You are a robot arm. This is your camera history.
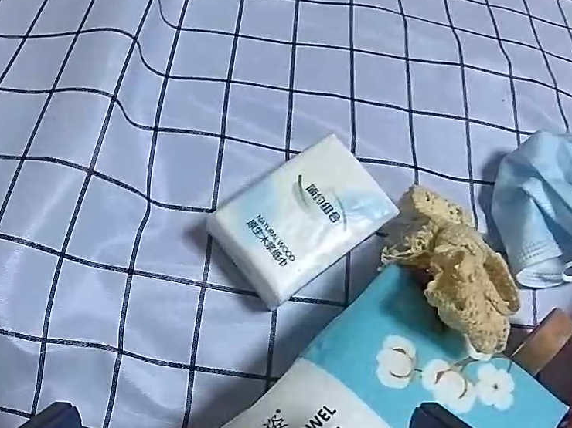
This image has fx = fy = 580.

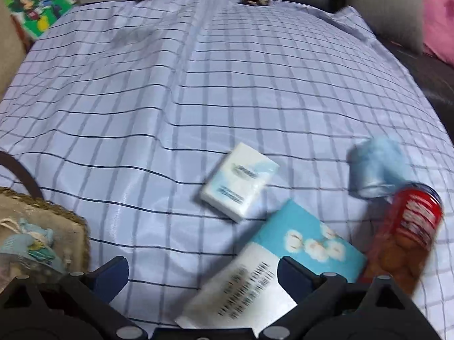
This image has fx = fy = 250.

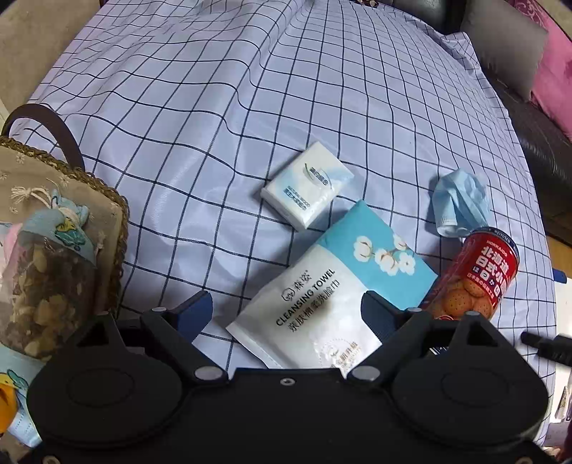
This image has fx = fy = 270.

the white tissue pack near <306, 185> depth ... 23.1 centimetres
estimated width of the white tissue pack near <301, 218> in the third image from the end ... 5.1 centimetres
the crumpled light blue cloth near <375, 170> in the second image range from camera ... 24.8 centimetres
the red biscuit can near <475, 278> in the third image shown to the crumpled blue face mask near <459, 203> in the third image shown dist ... 10.2 centimetres
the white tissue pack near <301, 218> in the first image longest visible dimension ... 7.6 centimetres
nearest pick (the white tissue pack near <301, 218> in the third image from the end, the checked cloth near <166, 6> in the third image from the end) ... the white tissue pack
